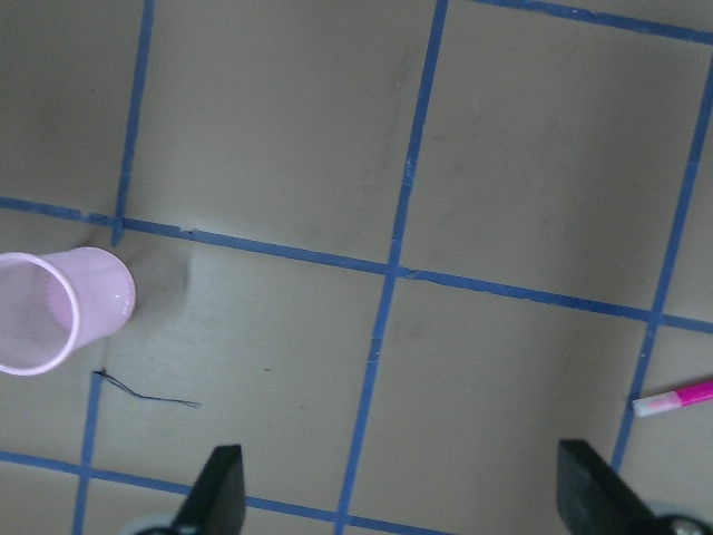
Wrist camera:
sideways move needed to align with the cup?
left by 0.284 m
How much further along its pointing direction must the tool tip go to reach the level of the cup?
approximately 0.282 m
